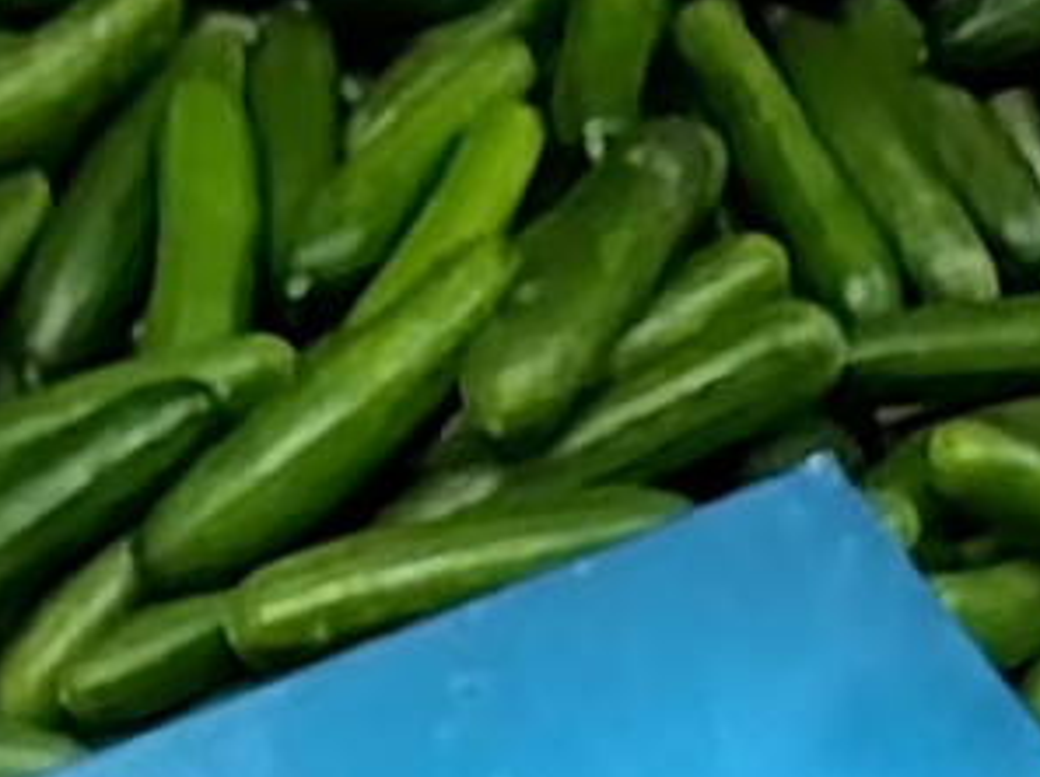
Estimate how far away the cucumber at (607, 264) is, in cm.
66.6
